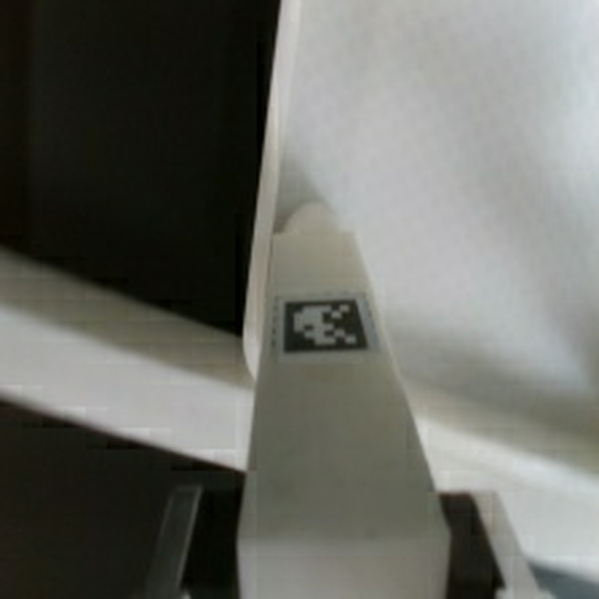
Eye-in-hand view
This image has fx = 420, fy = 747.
the surface at (183, 338) camera distance:
17.7 centimetres
the surface at (41, 89) camera distance:
17.1 centimetres
the surface at (474, 290) camera distance:
18.5 centimetres
the surface at (102, 212) camera distance:
18.0 centimetres
the surface at (124, 290) camera distance:
18.6 centimetres
the surface at (188, 199) camera distance:
17.9 centimetres
the surface at (132, 274) camera range:
18.5 centimetres
